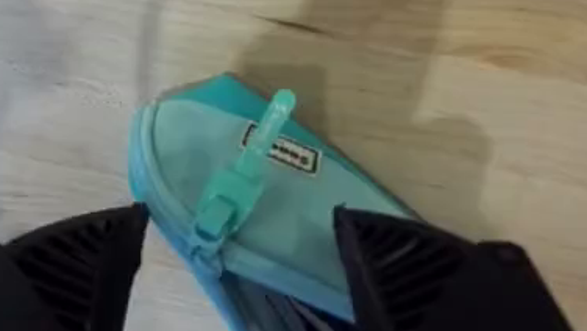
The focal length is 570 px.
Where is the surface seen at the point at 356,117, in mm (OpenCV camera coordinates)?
(29, -23, 276)

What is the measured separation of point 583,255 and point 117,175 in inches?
9.26

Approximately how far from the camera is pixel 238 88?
10.17 inches

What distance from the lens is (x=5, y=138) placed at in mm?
279

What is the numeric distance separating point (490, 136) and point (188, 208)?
0.494 feet

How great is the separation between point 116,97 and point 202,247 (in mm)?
112

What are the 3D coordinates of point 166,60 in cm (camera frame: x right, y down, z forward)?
(-6.1, -5.0, 26.7)

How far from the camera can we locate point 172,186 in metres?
0.215

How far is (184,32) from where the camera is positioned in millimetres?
263

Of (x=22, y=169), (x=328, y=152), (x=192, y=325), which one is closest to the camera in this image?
(x=328, y=152)

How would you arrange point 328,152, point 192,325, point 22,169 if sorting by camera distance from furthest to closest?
point 192,325
point 22,169
point 328,152

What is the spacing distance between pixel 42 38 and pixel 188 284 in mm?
146

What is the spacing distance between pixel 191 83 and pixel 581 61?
0.176 m

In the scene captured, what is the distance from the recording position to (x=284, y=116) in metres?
0.220

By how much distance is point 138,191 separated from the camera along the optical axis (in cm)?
21.8

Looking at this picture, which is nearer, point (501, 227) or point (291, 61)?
point (291, 61)

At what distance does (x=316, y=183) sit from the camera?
0.774 ft

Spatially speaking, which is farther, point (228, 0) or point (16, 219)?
point (16, 219)

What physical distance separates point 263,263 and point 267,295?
30mm

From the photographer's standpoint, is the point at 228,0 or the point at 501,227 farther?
the point at 501,227

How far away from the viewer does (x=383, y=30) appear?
0.264 metres

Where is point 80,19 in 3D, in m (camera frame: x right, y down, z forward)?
(-0.101, -0.069, 0.261)

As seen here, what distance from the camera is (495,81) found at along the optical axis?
271mm
